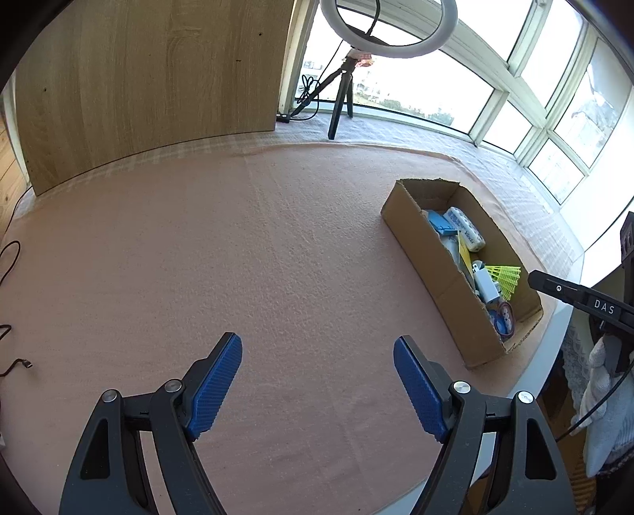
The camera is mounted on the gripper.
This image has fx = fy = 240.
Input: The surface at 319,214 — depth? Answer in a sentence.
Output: The surface at 319,214 is at a depth of 0.317 m.
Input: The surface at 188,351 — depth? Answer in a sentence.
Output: The surface at 188,351 is at a depth of 0.188 m.
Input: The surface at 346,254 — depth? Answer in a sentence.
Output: The surface at 346,254 is at a depth of 0.289 m.
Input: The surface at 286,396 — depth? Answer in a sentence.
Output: The surface at 286,396 is at a depth of 0.188 m.
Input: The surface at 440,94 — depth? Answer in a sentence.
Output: The surface at 440,94 is at a depth of 0.626 m.
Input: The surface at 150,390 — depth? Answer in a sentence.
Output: The surface at 150,390 is at a depth of 0.158 m.
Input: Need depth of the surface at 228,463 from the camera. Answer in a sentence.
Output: Measured from the camera, the surface at 228,463 is 0.143 m away.
